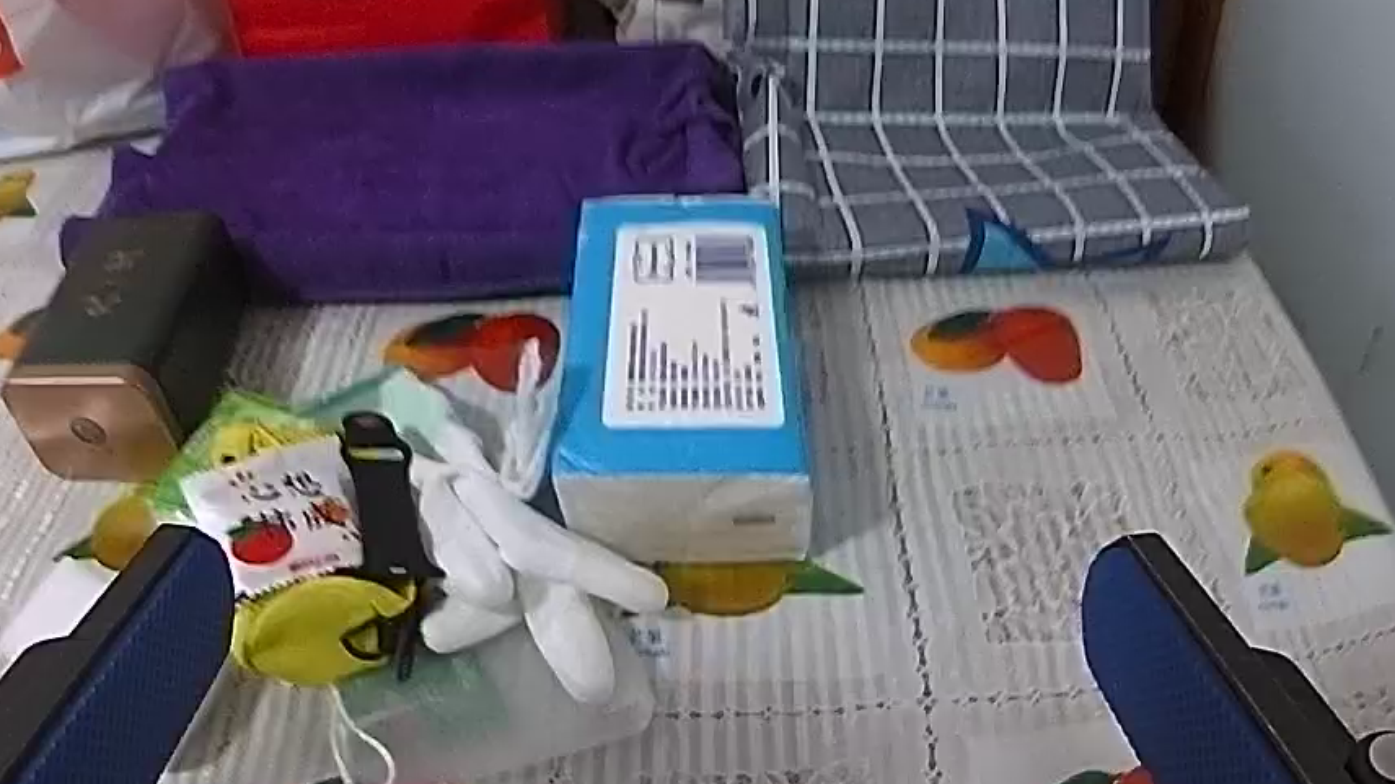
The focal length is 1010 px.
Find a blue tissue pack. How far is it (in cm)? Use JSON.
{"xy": [680, 452], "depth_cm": 33.6}
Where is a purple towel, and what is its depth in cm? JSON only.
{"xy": [435, 173], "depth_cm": 57.1}
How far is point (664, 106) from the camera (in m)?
0.583
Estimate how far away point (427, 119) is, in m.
0.618
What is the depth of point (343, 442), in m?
0.363
